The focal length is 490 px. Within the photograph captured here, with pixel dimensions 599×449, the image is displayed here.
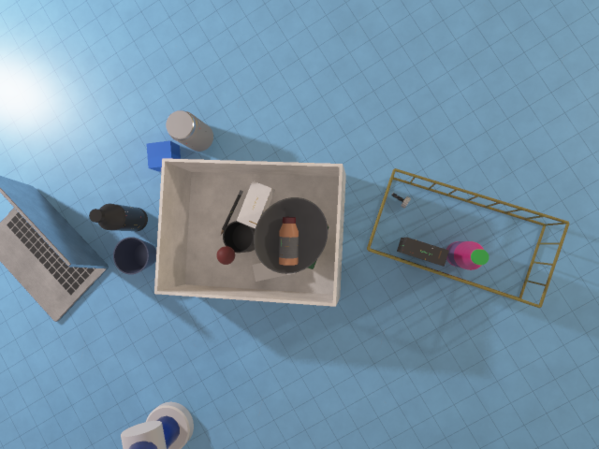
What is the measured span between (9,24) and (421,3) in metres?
1.099

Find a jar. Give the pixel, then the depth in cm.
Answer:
(189, 130), 110.7 cm

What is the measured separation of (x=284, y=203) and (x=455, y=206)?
41.3 cm

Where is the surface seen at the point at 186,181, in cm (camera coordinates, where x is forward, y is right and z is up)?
(122.0, -28.1, 10.9)

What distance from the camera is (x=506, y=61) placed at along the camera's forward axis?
3.796 ft

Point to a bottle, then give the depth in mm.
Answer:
(119, 217), 1125 mm

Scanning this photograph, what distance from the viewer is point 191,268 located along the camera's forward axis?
1.241 meters

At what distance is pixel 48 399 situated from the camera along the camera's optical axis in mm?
1285

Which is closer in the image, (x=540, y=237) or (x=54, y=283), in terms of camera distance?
(x=540, y=237)

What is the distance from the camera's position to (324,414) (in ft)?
3.892

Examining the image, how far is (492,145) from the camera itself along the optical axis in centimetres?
115.5

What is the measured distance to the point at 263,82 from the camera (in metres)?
1.235

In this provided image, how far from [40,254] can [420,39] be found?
3.654ft

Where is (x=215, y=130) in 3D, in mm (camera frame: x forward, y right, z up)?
(1248, -214, 240)

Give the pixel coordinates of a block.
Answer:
(160, 152)

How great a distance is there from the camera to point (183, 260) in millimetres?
1227

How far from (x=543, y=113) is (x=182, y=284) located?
95.8 cm

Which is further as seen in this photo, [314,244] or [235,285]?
[235,285]

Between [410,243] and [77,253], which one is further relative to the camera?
[77,253]

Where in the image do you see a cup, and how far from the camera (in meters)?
(134, 255), 1.262 meters

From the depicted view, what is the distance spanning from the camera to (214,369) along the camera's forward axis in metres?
1.227
